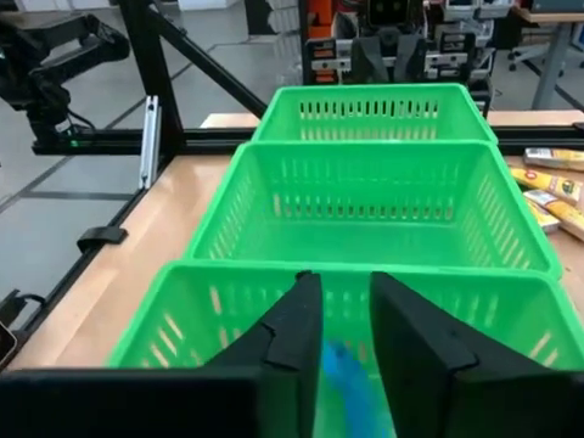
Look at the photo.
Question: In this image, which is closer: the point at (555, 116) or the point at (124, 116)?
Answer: The point at (555, 116)

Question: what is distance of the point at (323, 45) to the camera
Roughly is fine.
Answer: 0.44 meters

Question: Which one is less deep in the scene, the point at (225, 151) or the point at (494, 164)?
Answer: The point at (494, 164)

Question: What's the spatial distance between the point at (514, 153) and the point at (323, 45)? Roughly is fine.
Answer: 0.36 meters

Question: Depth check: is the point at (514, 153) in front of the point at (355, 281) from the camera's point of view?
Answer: No

